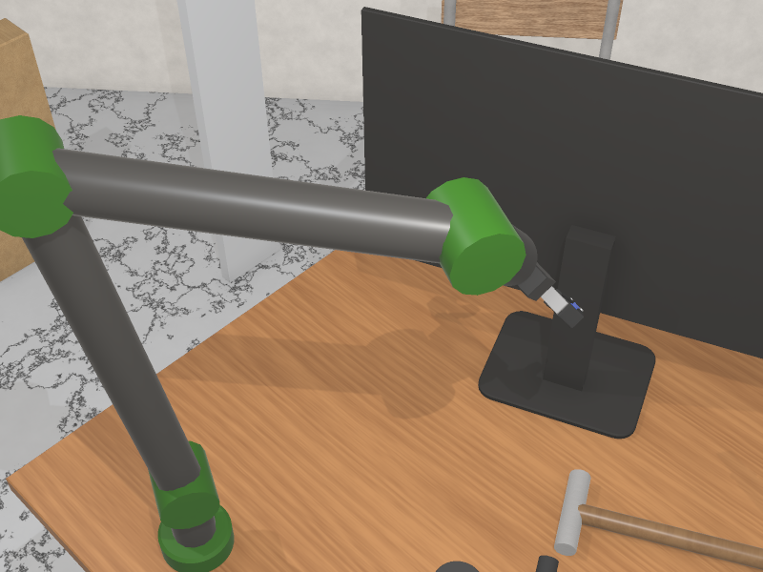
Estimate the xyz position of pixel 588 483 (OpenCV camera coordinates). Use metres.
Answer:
(0.262, 0.250, 1.340)

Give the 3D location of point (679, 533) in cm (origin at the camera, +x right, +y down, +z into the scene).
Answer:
(36.0, 29.9, 128.3)

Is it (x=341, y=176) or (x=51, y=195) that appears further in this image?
(x=341, y=176)

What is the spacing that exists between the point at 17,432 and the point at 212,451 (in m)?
1.354

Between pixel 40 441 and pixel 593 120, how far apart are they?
1825 millimetres

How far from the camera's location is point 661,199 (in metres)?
1.213

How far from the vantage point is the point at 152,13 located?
3314 millimetres

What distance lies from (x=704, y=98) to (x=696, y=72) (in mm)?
2333

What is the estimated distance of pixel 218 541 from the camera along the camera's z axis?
126.9 centimetres

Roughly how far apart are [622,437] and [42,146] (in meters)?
0.873

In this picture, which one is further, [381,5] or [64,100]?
[64,100]

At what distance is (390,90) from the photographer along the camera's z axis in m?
1.257

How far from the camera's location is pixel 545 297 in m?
1.058

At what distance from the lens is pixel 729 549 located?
4.162ft

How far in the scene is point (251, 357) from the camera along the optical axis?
1512 mm

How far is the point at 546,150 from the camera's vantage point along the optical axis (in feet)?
4.028
